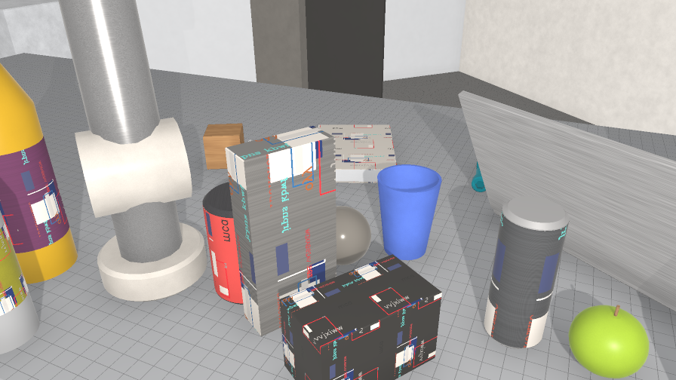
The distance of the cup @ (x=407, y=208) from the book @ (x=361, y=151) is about 283 millimeters.
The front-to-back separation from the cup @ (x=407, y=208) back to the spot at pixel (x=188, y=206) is 159 millimeters.
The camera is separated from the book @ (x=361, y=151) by 823 millimeters.
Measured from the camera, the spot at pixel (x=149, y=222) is 517 millimeters away.
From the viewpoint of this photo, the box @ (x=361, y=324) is 393 millimeters away.
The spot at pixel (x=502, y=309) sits 457 millimeters from the camera.
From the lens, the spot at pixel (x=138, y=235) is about 520 millimeters away.
